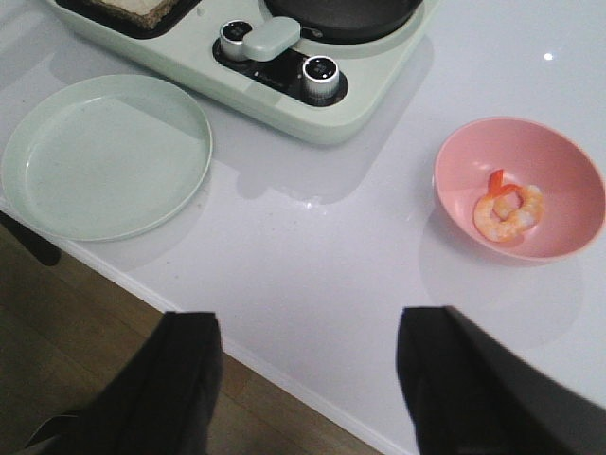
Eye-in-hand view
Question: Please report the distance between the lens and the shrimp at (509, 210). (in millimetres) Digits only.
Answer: 408

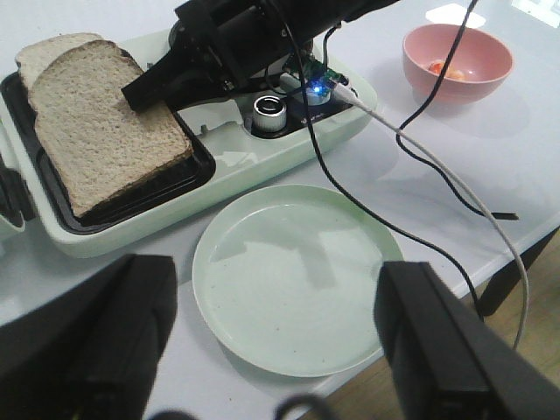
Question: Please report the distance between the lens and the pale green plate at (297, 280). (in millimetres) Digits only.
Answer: 380

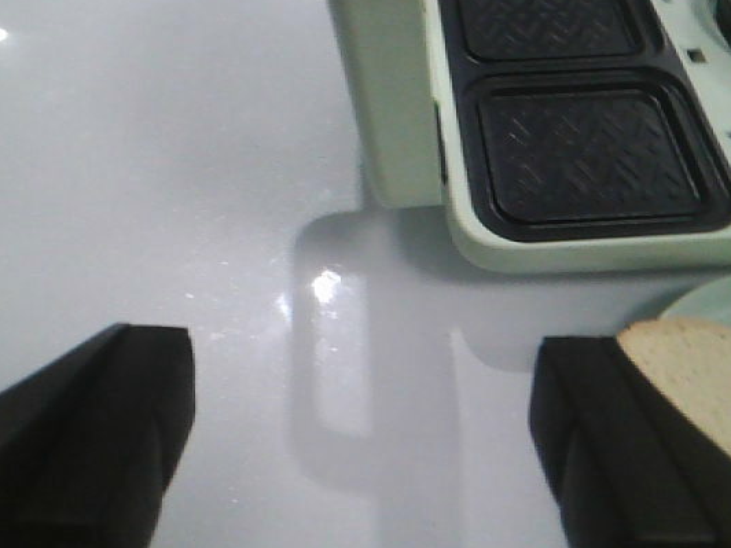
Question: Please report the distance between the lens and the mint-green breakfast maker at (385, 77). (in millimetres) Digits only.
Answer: 230

